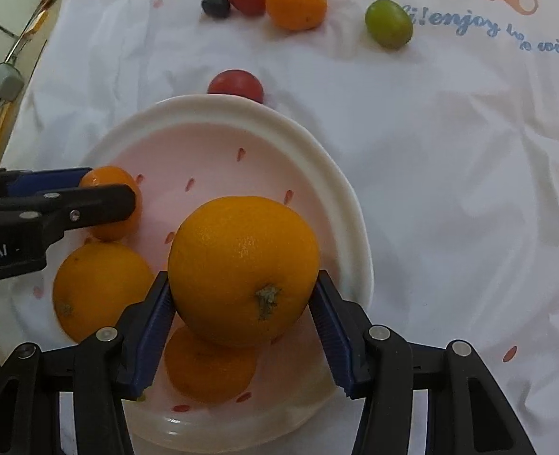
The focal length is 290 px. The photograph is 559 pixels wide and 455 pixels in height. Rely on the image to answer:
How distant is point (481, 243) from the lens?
12.4 centimetres

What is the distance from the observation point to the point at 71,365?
0.196ft

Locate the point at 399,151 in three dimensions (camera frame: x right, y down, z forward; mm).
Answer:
(64, -38, 142)

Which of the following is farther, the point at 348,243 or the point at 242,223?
the point at 348,243

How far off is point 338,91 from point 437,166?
2.81 inches

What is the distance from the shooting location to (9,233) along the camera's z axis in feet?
0.191

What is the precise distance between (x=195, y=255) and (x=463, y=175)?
0.442ft

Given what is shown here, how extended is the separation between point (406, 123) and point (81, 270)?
18.5cm

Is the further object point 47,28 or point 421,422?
point 47,28

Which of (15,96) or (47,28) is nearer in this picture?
(15,96)

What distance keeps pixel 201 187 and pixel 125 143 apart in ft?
0.195

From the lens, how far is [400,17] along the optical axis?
0.136 m

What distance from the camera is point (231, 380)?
12.1 cm

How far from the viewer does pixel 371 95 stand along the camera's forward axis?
0.498 ft

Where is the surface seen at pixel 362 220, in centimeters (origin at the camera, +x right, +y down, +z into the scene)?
(3.6, -0.2, 12.5)

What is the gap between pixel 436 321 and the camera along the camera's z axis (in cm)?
12.3

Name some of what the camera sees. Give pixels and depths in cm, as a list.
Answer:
- large orange (244, 268): 9.3 cm

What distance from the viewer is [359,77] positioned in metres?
0.156
